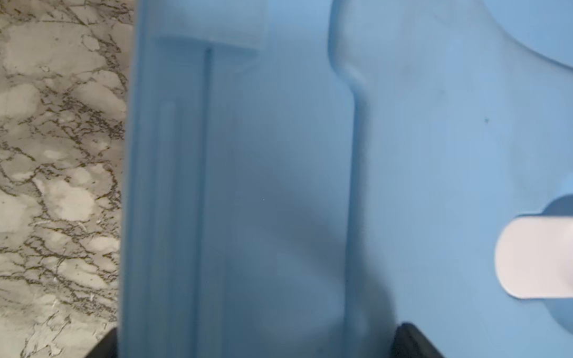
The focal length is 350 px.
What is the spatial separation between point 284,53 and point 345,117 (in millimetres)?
23

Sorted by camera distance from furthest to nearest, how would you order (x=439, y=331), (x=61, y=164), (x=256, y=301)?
(x=61, y=164) → (x=439, y=331) → (x=256, y=301)

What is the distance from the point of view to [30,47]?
0.680 ft

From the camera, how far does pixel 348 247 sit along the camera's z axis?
9.6 cm

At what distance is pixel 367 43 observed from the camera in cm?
9.4

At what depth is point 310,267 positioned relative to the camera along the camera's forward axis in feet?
0.298

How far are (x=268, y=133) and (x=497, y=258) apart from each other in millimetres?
82

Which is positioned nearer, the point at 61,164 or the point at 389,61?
the point at 389,61

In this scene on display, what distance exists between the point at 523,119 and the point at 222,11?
3.87 inches

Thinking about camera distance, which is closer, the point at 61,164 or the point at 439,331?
the point at 439,331

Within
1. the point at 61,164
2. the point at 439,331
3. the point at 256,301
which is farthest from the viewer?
the point at 61,164

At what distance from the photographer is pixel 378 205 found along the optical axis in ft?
0.324

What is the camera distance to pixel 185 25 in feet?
0.230

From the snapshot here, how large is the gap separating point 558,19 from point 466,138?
0.053 metres

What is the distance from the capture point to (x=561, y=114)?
121 millimetres

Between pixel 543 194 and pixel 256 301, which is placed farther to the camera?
pixel 543 194

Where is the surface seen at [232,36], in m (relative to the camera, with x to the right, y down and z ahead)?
(-0.012, -0.030, 0.077)

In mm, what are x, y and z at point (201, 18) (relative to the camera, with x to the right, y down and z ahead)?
(-18, -32, 72)

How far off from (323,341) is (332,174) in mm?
39

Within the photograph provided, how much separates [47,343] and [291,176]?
227 mm

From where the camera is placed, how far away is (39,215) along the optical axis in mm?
215

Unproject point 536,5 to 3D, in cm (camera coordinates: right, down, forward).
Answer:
(7.9, -5.2, 11.5)

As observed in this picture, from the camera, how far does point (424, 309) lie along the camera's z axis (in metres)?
0.105
